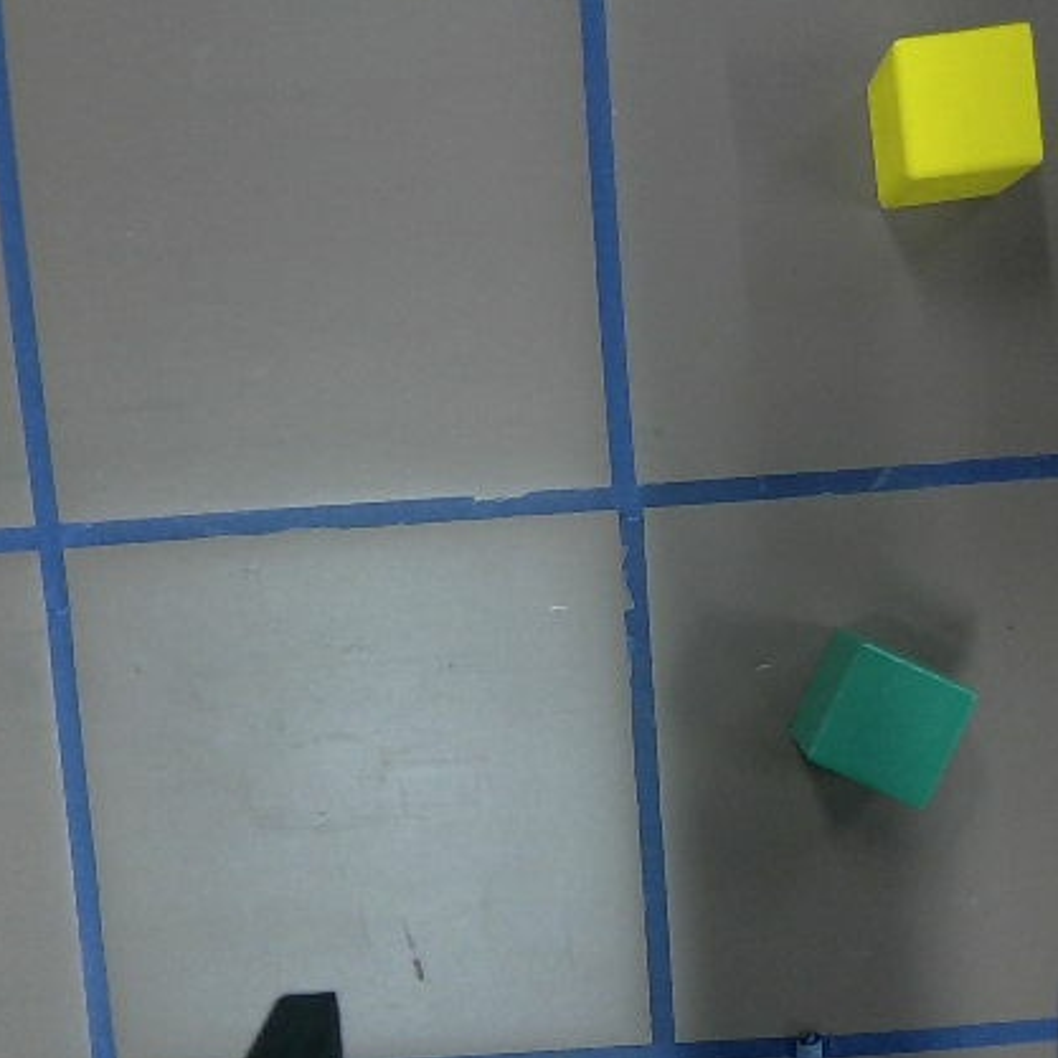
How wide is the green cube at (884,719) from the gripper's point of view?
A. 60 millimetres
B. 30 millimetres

A

